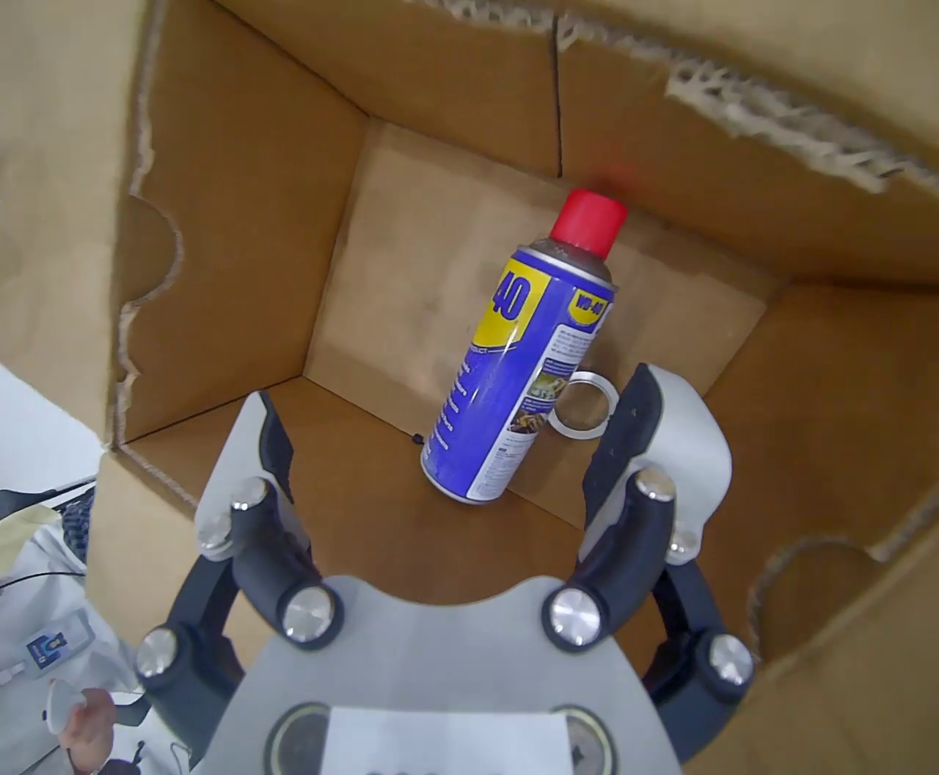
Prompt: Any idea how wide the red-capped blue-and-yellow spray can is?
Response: About 0.061 m.

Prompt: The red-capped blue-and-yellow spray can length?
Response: About 0.190 m.

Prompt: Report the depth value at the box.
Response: About 0.191 m.

